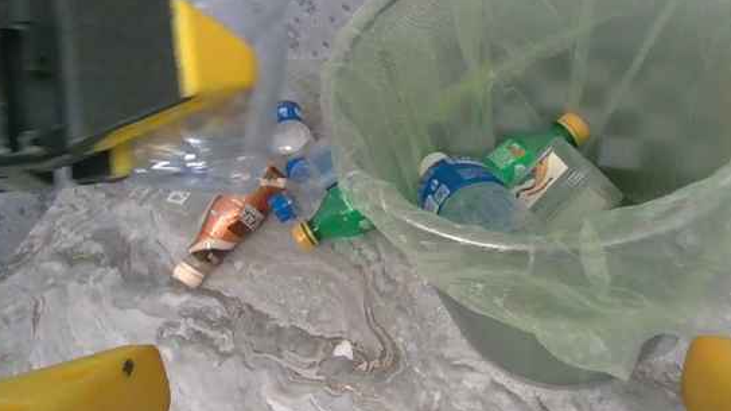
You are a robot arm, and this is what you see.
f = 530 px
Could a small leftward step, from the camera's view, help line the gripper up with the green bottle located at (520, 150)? no
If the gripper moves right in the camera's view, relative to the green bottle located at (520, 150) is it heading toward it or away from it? toward it
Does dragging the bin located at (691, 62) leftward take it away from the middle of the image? no
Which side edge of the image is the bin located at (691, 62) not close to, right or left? left
